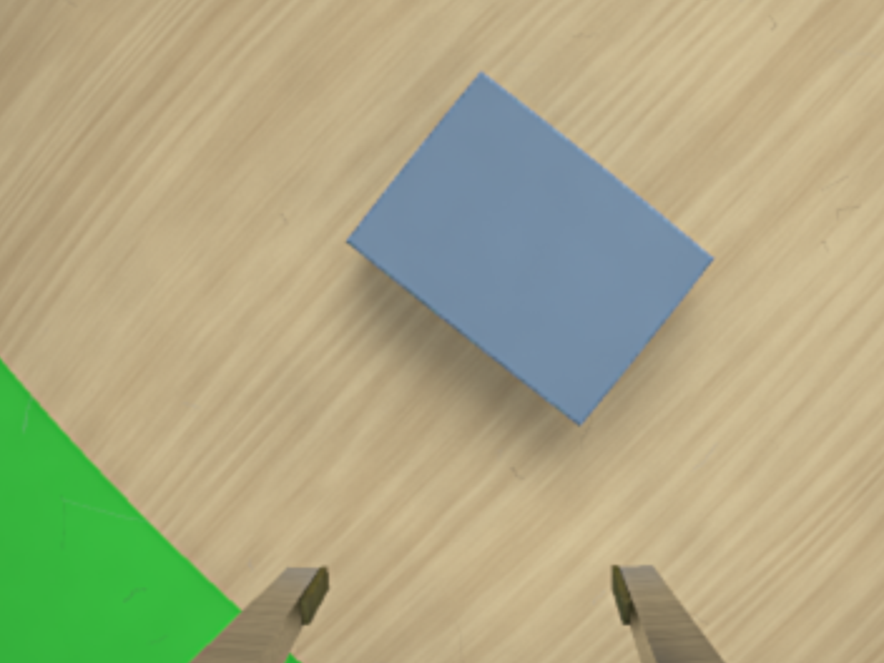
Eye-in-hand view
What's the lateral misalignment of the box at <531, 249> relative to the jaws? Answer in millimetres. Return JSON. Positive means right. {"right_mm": 13}
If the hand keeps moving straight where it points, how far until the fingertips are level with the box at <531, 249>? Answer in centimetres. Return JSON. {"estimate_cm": 2.3}
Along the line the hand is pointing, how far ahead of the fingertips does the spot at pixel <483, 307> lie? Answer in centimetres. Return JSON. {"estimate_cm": 2.4}
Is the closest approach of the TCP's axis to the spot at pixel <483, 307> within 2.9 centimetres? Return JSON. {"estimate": false}
